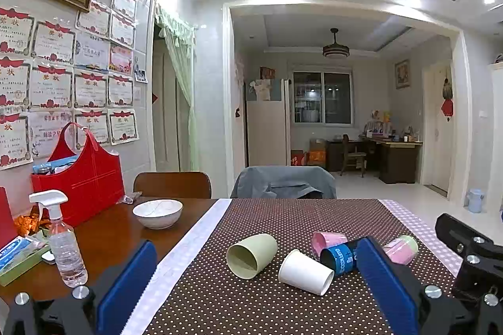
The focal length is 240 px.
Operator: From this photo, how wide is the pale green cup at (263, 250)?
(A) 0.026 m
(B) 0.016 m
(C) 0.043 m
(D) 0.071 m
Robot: D
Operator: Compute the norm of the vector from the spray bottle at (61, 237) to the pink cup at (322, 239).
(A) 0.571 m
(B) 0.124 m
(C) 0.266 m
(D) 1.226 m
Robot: A
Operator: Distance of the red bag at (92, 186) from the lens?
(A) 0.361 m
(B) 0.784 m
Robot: B
